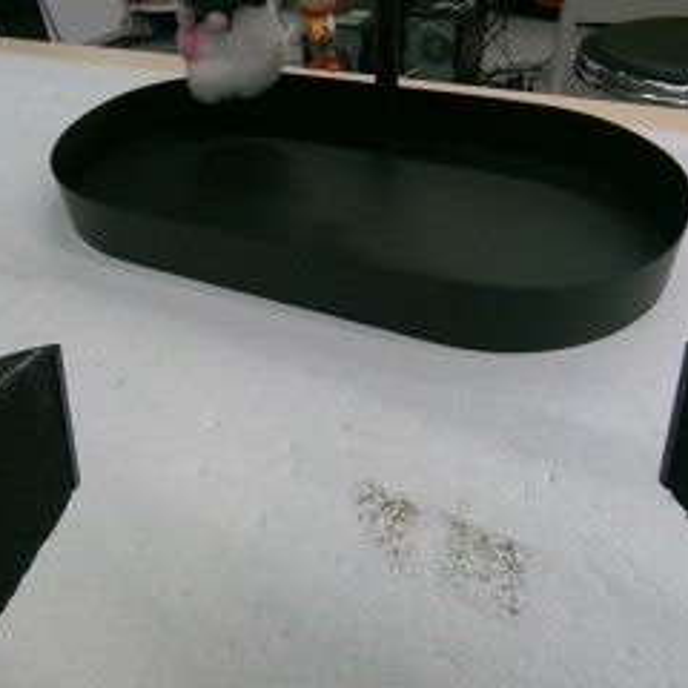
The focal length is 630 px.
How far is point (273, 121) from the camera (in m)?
0.370
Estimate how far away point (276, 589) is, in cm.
16.6
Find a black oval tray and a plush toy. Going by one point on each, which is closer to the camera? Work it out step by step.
Black oval tray: at (462, 222), depth ~ 28.9 cm
Plush toy: at (230, 30), depth ~ 32.3 cm
Compare the depths: 28.9 < 32.3
Closer to the camera: black oval tray
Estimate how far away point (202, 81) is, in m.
0.333
